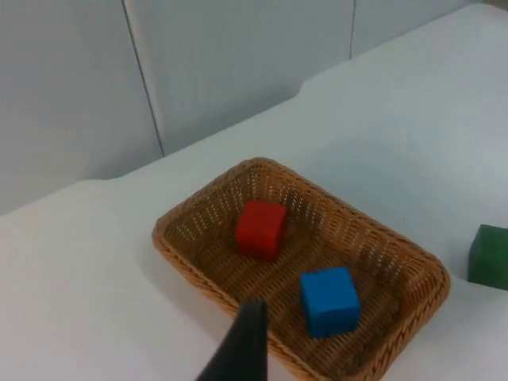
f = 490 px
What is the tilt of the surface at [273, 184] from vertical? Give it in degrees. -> 18°
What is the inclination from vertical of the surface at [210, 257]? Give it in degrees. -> 89°
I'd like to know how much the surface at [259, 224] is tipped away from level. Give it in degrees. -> 3°
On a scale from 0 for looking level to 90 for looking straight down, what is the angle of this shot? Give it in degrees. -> 45°
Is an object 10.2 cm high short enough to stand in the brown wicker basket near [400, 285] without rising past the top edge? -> No
